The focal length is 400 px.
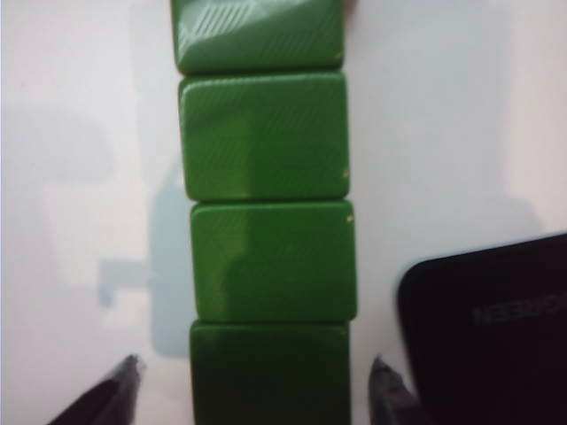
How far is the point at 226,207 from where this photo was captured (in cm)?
10.6

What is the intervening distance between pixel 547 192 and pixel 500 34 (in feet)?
0.19

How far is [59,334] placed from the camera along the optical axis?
16.2cm

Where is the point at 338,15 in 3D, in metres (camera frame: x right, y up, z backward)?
(0.012, 0.049, -0.099)

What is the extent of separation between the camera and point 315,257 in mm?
105

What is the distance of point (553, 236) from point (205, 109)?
0.406ft

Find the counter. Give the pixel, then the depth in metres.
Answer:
(72, 176), 0.155 metres

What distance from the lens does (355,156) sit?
146 mm

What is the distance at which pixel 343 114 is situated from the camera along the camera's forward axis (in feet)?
0.33

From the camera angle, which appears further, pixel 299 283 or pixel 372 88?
pixel 372 88

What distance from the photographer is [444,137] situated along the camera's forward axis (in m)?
0.14

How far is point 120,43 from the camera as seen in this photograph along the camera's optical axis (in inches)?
5.83

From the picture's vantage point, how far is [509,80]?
139 mm

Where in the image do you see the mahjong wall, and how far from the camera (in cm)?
[266,195], 10.4 cm

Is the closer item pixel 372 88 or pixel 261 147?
pixel 261 147

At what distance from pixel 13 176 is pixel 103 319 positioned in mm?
65

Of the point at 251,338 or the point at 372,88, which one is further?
the point at 372,88

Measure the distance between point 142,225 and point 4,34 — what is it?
0.291 feet

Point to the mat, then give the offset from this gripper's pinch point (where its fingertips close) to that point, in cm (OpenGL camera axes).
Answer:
[496,328], offset (8.2, -0.3, -4.8)

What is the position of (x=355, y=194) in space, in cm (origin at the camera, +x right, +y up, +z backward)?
(2.4, 0.7, -14.7)
